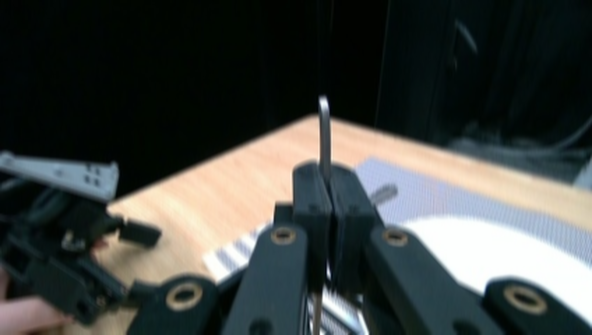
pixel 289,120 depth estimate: 5.2ft
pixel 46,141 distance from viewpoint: 3.1ft
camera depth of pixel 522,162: 5.1ft
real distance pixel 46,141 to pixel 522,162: 6.7ft
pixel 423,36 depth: 4.3ft
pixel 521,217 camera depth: 1.1ft
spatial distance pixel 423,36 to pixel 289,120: 2.4ft
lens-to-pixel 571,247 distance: 1.0ft
